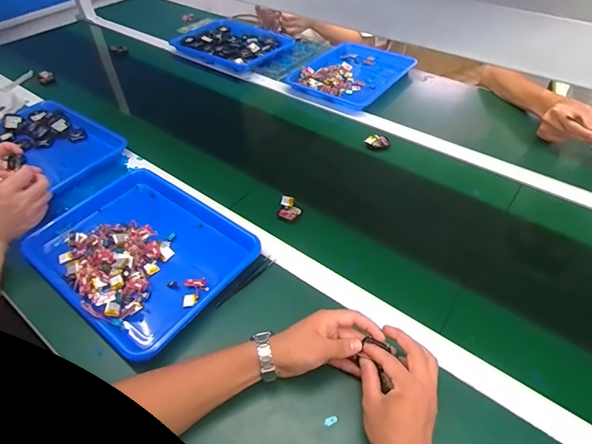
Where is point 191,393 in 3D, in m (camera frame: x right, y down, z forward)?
(-0.119, 0.194, 0.423)

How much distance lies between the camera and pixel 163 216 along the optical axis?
0.674 m

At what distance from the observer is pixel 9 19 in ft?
5.192

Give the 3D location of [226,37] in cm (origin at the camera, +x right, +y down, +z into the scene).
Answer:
(-21.1, -56.0, 113.1)

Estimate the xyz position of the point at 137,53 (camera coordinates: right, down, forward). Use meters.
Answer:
(-0.489, -0.522, 1.154)

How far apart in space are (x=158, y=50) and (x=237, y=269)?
890mm

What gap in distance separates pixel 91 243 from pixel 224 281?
243mm

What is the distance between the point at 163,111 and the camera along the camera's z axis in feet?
4.413

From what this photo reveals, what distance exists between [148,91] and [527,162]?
1.164 meters

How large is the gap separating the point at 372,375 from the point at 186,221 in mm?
412

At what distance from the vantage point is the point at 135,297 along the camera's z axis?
0.544m

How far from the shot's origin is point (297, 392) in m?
0.462

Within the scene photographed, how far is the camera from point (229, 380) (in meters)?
0.430

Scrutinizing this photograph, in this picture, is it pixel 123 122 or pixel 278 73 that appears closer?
pixel 278 73

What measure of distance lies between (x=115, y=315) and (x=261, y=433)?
10.27 inches

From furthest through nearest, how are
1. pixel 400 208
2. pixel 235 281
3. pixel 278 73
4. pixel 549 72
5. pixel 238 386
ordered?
pixel 400 208, pixel 278 73, pixel 235 281, pixel 238 386, pixel 549 72

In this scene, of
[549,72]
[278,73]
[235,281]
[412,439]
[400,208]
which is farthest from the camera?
[400,208]

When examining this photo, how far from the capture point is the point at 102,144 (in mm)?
780

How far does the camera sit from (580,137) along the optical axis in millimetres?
718

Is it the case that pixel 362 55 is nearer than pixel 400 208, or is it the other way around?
pixel 362 55

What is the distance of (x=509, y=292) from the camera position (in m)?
1.223

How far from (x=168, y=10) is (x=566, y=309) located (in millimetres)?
1844
